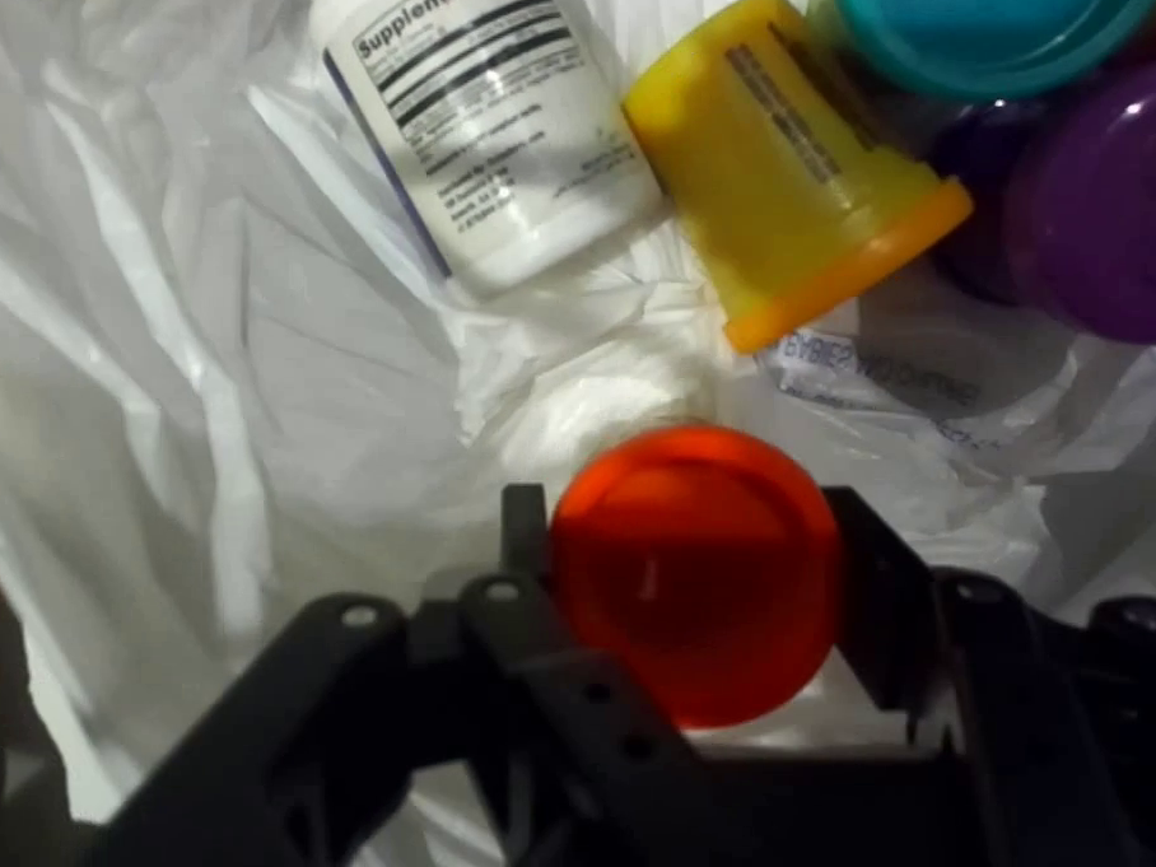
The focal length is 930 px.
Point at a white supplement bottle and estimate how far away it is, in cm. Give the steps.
Position in the image: (453, 50)
Opposite edges: (373, 145), (577, 34)
Span in the image = √((577 − 373)² + (145 − 34)²) = 232 px
True span ≈ 4.2 cm
Depth = focal length × true span ÷ span in the image = 930 × 4.2 ÷ 232 = 16.8 cm
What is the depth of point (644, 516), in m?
0.151
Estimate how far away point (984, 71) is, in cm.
14.8
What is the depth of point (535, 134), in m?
0.162
